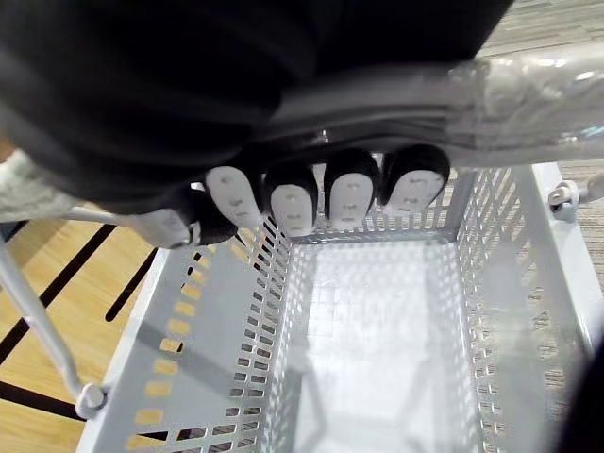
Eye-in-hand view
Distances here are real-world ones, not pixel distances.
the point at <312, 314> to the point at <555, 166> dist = 11.0 inches
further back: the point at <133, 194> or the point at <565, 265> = the point at <565, 265>
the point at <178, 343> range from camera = 8.1 inches
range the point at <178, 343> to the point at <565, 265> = 8.8 inches
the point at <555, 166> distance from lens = 5.5 inches
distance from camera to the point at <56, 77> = 1.8 inches
